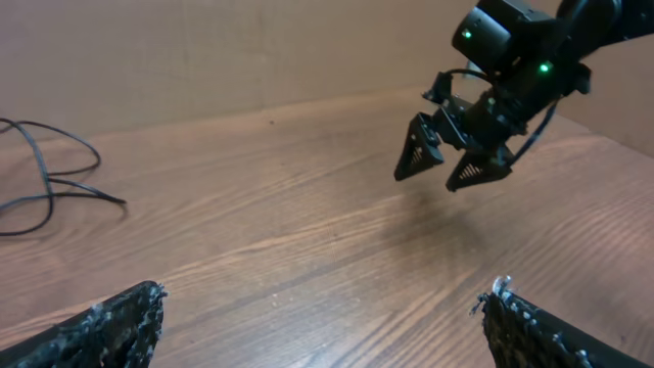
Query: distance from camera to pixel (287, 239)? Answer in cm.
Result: 45.9
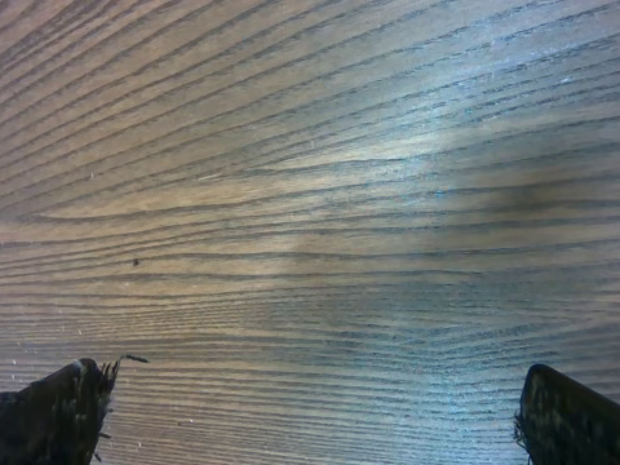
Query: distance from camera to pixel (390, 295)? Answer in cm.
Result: 16.5
